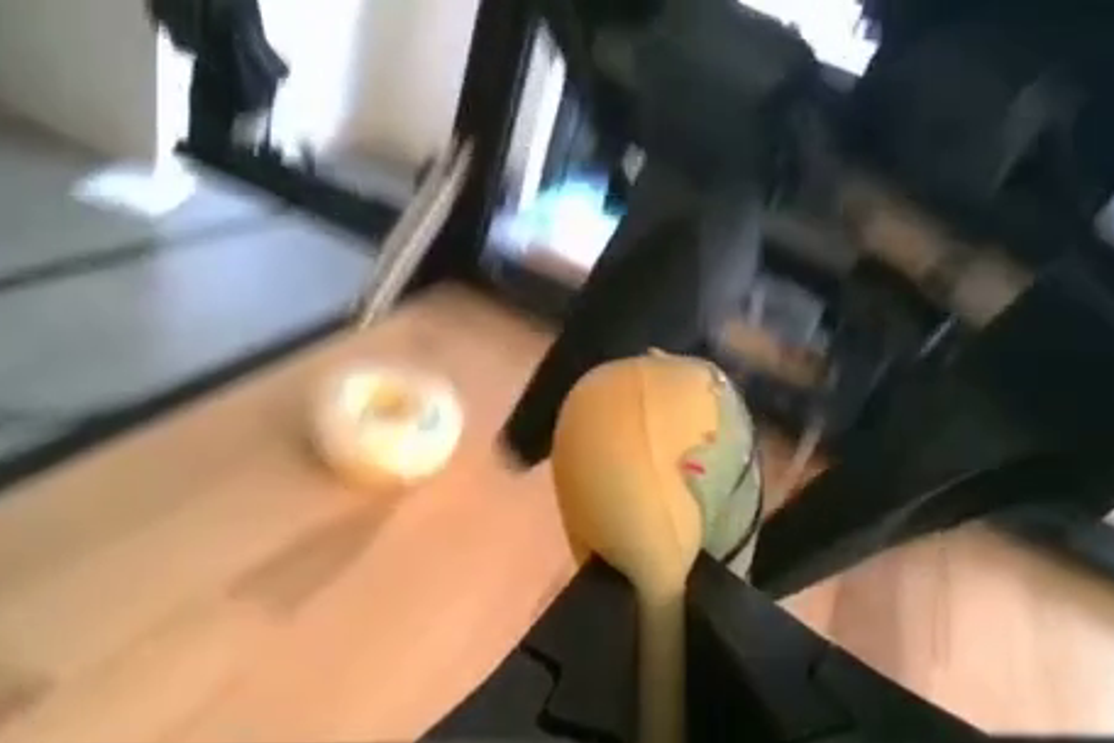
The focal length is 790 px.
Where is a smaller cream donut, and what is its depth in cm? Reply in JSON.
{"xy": [387, 419], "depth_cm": 40.1}
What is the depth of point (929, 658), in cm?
41.0
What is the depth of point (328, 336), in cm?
50.6
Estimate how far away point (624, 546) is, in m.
0.093
